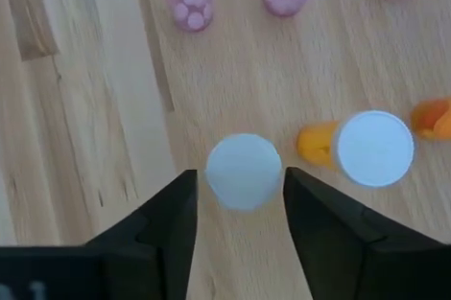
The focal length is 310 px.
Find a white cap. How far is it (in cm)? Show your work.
Pixel: (373, 145)
Edges: (335, 149), (414, 149)
Size in the image = 414 - 335 = 79 px
Real size ≈ 2.6 cm
Distance = focal length · real size / size in the image = 310 · 2.6 / 79 = 10.2 cm
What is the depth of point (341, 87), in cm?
16.6
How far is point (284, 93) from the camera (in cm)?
16.6
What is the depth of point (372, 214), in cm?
7.1
